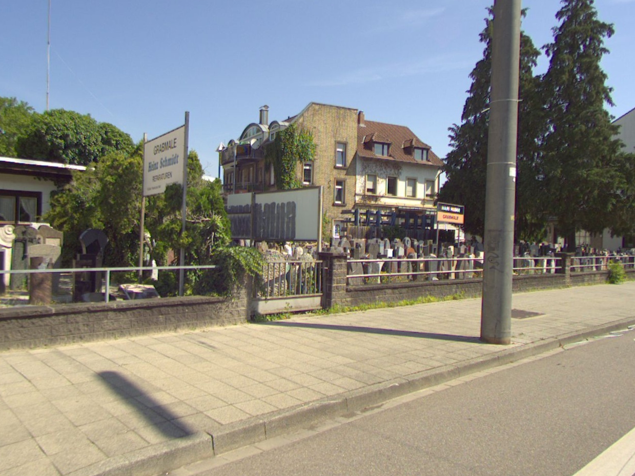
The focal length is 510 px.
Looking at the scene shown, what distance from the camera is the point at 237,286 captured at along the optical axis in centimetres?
790

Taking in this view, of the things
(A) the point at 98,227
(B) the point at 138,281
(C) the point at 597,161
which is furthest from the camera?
(C) the point at 597,161

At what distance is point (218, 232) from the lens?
35.7 ft

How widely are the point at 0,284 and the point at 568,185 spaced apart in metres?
27.7

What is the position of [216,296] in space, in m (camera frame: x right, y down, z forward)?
(-1.69, 0.94, 8.32)

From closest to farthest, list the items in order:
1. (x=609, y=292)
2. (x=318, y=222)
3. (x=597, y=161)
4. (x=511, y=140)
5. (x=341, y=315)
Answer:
(x=341, y=315), (x=609, y=292), (x=597, y=161), (x=511, y=140), (x=318, y=222)

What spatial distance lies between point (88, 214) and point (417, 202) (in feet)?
136

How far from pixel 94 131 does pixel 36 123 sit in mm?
1832

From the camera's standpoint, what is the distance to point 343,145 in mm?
43883

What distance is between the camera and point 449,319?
29.3ft

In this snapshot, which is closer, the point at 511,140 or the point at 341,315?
the point at 341,315

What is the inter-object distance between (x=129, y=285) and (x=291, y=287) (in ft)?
9.92

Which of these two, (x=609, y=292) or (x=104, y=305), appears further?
(x=609, y=292)

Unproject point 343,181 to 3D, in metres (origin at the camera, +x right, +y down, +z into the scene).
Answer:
(2.10, -4.59, 43.96)

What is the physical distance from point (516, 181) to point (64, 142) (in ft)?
83.5

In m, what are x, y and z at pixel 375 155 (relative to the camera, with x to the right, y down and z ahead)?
(4.92, -6.90, 45.35)

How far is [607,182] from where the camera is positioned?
2843 cm

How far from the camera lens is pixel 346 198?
145ft

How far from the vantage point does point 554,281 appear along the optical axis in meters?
16.1

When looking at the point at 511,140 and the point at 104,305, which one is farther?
the point at 511,140

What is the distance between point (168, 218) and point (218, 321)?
1.81m

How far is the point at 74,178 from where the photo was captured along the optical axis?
879cm

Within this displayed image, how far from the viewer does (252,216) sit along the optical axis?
9.91 metres
